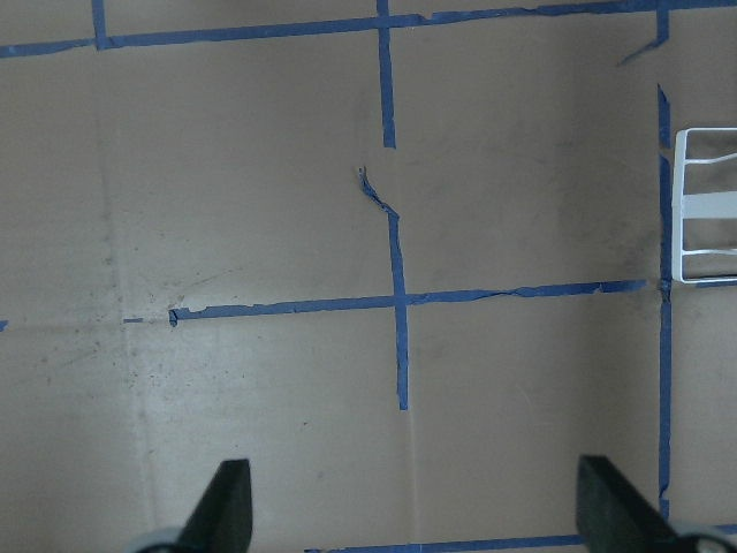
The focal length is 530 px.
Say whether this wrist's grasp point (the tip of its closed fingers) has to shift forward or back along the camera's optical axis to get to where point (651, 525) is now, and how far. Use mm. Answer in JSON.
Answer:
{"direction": "back", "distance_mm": 49}

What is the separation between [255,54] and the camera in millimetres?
454

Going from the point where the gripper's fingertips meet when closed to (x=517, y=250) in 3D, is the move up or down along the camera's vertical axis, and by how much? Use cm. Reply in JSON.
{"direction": "up", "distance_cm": 8.0}

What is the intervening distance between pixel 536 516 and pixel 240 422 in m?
0.29

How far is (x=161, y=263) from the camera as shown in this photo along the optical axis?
47.5cm

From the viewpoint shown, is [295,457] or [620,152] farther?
[295,457]

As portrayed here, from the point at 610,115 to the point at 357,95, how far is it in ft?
0.72

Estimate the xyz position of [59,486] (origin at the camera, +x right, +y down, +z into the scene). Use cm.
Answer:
(-29.8, 20.2, 49.9)

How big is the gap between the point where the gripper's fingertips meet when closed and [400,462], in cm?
35.5

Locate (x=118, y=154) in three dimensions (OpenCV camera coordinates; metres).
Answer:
(-0.225, -0.103, 0.464)

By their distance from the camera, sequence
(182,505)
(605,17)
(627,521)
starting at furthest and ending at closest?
(182,505)
(605,17)
(627,521)

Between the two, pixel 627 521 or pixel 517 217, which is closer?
pixel 627 521

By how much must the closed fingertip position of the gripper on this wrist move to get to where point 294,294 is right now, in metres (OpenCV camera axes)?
(-0.084, -0.041, 0.318)

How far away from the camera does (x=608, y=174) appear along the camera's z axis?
464 millimetres

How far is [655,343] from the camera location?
0.48 m

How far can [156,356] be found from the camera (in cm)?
48.4

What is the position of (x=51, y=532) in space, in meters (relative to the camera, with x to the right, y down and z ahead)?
(-0.310, 0.248, 0.504)

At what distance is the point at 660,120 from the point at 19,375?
618 mm

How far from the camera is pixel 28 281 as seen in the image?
0.48 m

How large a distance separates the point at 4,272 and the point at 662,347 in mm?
598

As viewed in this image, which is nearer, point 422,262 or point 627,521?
point 627,521

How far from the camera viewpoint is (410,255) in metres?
0.47

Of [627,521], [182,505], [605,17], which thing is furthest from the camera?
[182,505]

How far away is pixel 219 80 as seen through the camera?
0.46m

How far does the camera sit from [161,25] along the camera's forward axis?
452 mm

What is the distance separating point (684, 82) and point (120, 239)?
0.51m

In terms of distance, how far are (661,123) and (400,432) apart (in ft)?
1.17
